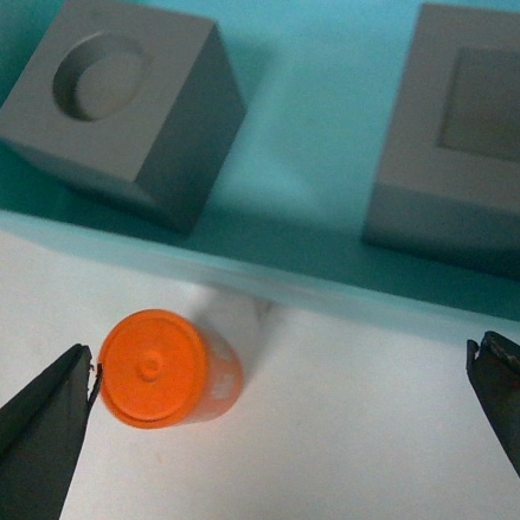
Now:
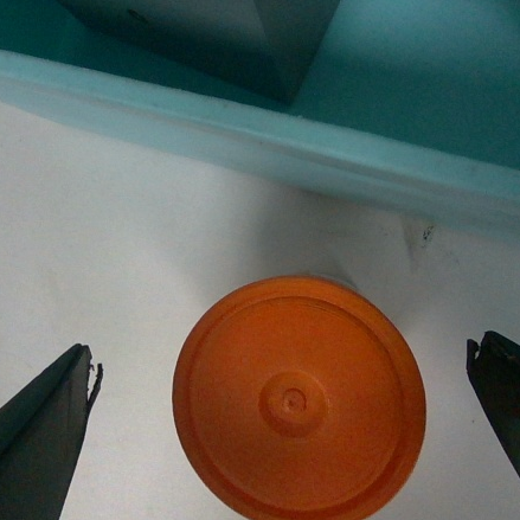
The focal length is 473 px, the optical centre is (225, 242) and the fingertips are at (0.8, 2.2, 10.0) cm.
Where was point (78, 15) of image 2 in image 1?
[73, 191]
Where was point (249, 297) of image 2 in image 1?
[135, 319]
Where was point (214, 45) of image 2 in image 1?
[140, 208]
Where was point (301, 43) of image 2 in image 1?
[186, 205]
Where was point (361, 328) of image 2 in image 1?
[182, 332]
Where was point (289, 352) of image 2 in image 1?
[150, 344]
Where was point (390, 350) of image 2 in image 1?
[192, 339]
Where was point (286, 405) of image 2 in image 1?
[147, 369]
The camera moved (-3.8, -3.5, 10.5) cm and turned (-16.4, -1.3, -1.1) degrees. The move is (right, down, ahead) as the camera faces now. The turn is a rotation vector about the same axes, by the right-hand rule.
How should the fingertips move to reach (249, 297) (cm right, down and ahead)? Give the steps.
Same point in image 1: (135, 319)
Lens distortion: small
With the camera's turn undone = (135, 319) rotated by (16.4, 1.3, 1.1) degrees = (146, 181)
Parallax in y = 181 − 297 = -116 px
Pixels from centre = 181 − 242 = -61 px
Depth = (focal length × move down − pixels from centre × move ahead) / parallax = (473 × (-3.5) − (-61) × 10.5) / (-116) = (-1655.5 − (-640.5)) / (-116) = -1015 / (-116) = 8.8 cm
Right of the camera = (x − centre x) × depth / focal length = (249 − 225) × 8.8 / 473 = 0.4 cm
Down from the camera = (y − centre y) × depth / focal length = (297 − 242) × 8.8 / 473 = 1.0 cm
From the fingertips = (right, down, depth) − fingertips = (0.4, 1.0, 8.8) − (0.8, 2.2, 10.0) = (-0.4, -1.2, -1.2) cm
Between the fingers? maybe
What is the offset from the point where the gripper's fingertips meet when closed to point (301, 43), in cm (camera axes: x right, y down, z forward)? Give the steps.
Same point in image 1: (186, 205)
Lens distortion: small
With the camera's turn undone = (186, 205) rotated by (16.4, 1.3, 1.1) degrees = (197, 61)
Parallax in x = 197 − 301 = -104 px
Pixels from centre = 197 − 225 = -28 px
Depth = (focal length × move right − pixels from centre × move ahead) / parallax = (473 × (-3.8) − (-28) × 10.5) / (-104) = (-1797.4 − (-294)) / (-104) = -1503.4 / (-104) = 14.5 cm
Right of the camera = (x − centre x) × depth / focal length = (301 − 225) × 14.5 / 473 = 2.3 cm
Down from the camera = (y − centre y) × depth / focal length = (43 − 242) × 14.5 / 473 = -6.1 cm
From the fingertips = (right, down, depth) − fingertips = (2.3, -6.1, 14.5) − (0.8, 2.2, 10.0) = (1.5, -8.3, 4.5) cm
Between the fingers? no
